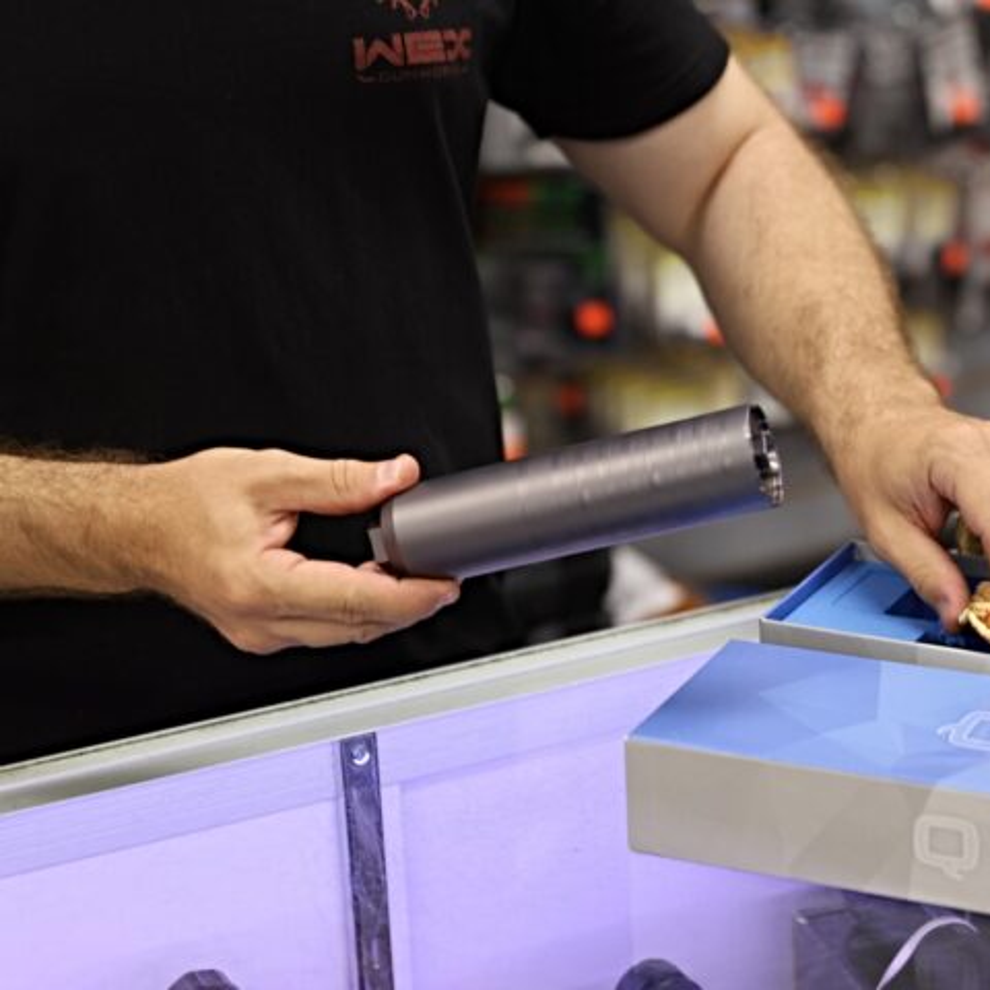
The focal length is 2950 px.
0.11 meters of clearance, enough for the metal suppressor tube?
yes

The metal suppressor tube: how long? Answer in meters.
approximately 0.20 meters

